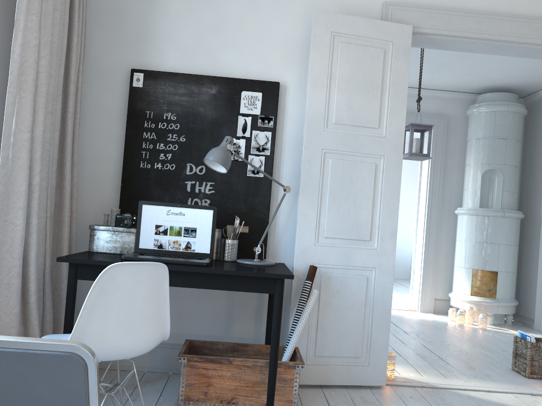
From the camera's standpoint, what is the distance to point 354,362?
10.3ft

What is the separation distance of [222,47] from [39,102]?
1.25 metres

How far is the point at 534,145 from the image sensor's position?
621 centimetres

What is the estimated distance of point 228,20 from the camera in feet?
10.7

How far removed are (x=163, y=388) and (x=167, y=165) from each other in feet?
4.41

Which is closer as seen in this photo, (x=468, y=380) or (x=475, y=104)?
(x=468, y=380)

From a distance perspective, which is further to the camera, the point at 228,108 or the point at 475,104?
the point at 475,104

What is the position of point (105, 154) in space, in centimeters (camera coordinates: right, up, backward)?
(-106, 31, -321)

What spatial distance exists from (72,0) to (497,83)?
4822 millimetres

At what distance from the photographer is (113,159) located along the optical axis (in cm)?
321

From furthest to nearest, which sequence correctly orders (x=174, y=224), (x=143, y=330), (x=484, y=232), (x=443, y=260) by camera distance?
(x=443, y=260), (x=484, y=232), (x=174, y=224), (x=143, y=330)

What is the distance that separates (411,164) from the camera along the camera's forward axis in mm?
10443

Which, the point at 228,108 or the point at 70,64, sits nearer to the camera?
the point at 70,64

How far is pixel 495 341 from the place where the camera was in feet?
16.2

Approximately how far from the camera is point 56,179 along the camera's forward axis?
2.89 meters

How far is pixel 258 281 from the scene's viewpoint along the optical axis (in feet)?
8.26

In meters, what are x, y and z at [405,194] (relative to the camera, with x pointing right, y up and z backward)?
(2.80, 0.17, -10.42)

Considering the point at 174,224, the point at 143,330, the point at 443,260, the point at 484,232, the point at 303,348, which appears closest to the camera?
the point at 143,330

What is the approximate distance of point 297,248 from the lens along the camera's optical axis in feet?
10.1

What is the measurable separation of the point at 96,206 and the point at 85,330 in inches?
57.3

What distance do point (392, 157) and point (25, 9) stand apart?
2196mm

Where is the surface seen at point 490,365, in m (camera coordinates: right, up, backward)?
(1.76, -1.30, -4.00)

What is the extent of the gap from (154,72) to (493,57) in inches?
140
